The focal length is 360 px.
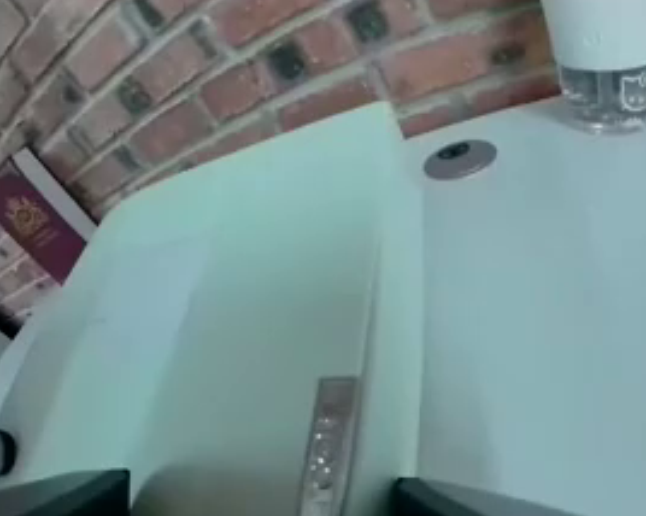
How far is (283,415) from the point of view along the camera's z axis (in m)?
0.08

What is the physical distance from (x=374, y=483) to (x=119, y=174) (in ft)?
1.62

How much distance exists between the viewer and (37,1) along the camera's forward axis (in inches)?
11.18

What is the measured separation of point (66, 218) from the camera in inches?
17.47

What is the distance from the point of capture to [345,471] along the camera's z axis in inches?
2.57

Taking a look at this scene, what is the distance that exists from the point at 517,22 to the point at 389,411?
1.140 ft

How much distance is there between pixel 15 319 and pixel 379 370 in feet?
3.65

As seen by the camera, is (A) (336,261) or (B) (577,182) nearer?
(A) (336,261)

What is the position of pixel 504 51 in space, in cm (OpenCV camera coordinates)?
(16.6, -18.4, 29.9)

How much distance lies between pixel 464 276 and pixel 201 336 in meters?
0.16

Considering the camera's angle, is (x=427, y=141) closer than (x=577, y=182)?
No

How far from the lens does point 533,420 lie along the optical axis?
13.5cm

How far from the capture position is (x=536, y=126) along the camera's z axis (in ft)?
0.91

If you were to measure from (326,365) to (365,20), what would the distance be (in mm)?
324

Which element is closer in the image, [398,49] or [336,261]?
[336,261]

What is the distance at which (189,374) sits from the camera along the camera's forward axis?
9.1cm

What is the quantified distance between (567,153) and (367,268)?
0.23 m

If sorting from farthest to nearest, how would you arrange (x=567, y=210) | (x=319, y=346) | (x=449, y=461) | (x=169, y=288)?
(x=567, y=210)
(x=449, y=461)
(x=169, y=288)
(x=319, y=346)

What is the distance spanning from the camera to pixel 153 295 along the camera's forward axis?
109mm

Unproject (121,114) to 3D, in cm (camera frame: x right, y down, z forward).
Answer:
(-23.2, -17.7, 38.1)

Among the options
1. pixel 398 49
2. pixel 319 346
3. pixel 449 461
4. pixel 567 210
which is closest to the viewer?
pixel 319 346

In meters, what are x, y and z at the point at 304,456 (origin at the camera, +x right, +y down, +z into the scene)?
(-0.003, 0.042, 0.069)

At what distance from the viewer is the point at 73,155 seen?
423 millimetres
